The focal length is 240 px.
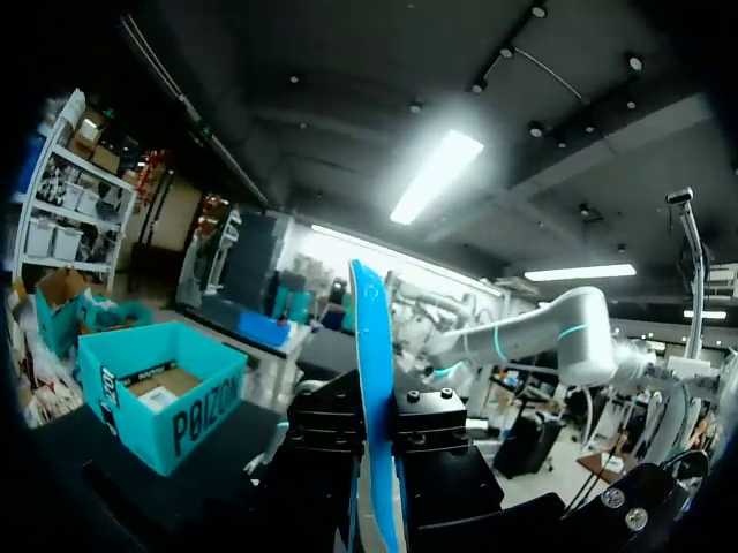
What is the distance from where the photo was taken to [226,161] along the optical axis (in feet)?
10.79

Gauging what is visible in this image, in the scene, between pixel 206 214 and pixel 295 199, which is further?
pixel 295 199

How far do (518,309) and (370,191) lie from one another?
545.1 cm

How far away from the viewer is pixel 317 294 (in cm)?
634.6

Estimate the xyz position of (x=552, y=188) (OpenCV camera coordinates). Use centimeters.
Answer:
(242.5, -136.4, 258.4)

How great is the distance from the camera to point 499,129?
2.04 meters

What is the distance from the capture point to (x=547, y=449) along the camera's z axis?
140.7 cm

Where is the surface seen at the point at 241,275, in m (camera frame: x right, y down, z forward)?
(-1.035, -0.071, 1.619)

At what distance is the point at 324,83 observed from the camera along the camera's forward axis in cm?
202.9

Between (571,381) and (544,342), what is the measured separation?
0.11m

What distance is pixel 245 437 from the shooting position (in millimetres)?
436

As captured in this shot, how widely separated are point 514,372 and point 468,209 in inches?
106.05

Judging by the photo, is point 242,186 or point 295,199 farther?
point 295,199

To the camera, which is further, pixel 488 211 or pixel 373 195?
pixel 373 195

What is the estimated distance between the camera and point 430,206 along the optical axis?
4.63 m

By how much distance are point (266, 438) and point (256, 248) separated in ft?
4.80

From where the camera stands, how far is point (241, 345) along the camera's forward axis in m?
1.22
